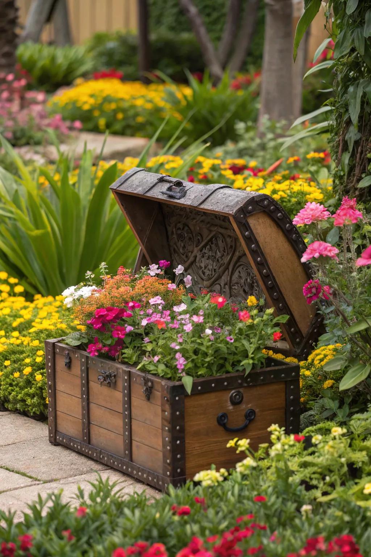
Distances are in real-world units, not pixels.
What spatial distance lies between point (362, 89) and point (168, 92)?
40.5ft

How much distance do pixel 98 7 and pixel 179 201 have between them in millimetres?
33518

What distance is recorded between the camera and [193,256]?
8.08 metres

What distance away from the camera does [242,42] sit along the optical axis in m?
26.9

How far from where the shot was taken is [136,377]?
6078 mm

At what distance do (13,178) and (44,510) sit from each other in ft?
19.4

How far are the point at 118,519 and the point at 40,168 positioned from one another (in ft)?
18.5

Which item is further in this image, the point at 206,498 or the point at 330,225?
the point at 330,225

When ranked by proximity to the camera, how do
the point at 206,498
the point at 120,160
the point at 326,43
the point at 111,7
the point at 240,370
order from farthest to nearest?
the point at 111,7, the point at 120,160, the point at 326,43, the point at 240,370, the point at 206,498

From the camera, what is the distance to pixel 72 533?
4.58 meters

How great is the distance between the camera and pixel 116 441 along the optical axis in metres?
6.44

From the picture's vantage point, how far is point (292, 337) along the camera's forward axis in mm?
6777

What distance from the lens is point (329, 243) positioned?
650 centimetres

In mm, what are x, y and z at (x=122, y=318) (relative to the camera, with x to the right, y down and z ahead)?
(-288, 182, 6668)

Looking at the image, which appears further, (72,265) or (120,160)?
(120,160)

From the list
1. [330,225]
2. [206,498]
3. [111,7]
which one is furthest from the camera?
[111,7]

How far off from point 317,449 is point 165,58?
29705mm

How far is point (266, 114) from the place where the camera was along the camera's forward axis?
14219mm

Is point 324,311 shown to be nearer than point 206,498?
No

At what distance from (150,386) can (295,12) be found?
15.8 m

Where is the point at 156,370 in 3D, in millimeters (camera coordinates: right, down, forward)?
(-118, 374, 5973)

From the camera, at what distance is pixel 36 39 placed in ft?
89.0

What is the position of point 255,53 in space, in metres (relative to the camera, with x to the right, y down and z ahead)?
(1.66, -5.29, 34.44)
